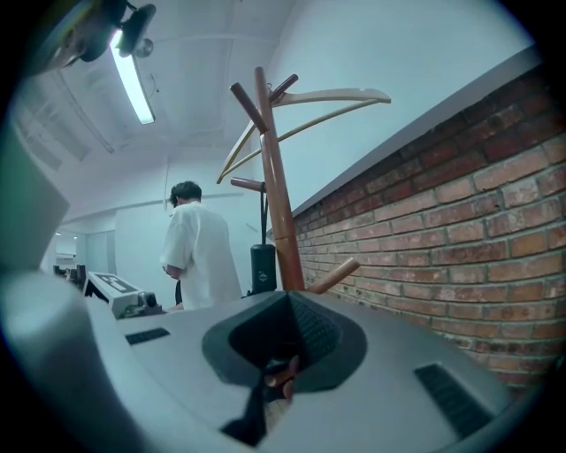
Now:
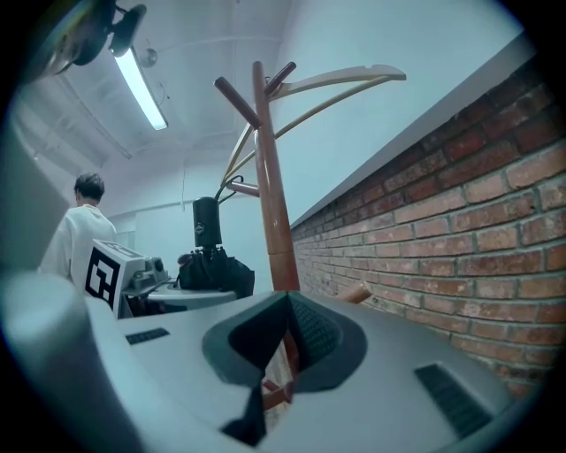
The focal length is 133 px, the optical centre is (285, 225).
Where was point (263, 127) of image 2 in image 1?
[269, 132]
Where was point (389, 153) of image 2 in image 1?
[371, 160]
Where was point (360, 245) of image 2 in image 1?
[343, 242]
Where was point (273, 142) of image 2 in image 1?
[277, 144]
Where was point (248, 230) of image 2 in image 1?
[233, 230]
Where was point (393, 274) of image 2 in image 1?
[374, 267]
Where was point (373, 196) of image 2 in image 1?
[356, 197]
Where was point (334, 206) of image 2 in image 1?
[319, 206]
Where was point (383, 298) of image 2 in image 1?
[365, 289]
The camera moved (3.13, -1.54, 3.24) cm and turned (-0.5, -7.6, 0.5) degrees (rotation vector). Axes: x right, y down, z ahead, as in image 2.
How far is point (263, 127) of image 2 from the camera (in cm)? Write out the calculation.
In image 1: (269, 132)
Lens distortion: too large to triangulate
Depth ≈ 17.5 cm
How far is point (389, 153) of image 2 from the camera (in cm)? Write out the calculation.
In image 1: (371, 160)
Lens distortion: too large to triangulate
Depth ≈ 29.4 cm
